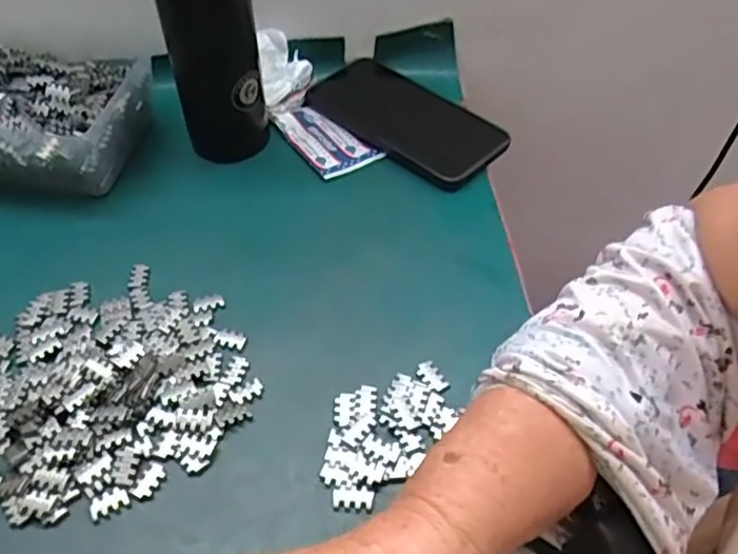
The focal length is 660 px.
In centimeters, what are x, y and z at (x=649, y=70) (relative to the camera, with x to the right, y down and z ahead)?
(24.1, -17.8, 57.7)

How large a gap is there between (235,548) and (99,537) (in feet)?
0.230

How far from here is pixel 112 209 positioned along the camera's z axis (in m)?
0.502

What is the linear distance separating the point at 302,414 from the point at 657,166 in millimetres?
504

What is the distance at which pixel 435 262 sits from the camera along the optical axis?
453mm

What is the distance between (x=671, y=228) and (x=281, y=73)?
362 millimetres

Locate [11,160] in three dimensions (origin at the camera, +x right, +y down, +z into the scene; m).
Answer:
(-0.264, -0.086, 0.480)

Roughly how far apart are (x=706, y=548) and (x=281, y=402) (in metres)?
0.244

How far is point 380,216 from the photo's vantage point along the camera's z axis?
480 mm

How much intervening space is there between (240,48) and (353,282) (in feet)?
0.606

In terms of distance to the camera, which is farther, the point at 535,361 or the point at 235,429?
the point at 235,429

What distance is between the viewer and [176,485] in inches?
13.73

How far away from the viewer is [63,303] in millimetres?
429

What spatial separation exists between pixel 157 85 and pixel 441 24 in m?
0.249

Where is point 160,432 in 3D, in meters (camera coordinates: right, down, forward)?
(-0.116, 0.086, 0.364)

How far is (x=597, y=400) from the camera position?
0.882ft

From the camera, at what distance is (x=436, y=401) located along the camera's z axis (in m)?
0.379

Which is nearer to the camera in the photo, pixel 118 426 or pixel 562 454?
pixel 562 454

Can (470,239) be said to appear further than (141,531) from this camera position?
Yes

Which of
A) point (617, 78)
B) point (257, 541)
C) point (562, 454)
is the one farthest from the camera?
point (617, 78)

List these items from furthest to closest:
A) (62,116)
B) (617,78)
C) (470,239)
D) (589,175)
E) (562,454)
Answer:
(589,175)
(617,78)
(62,116)
(470,239)
(562,454)

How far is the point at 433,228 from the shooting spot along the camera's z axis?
0.473 metres

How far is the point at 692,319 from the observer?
294mm
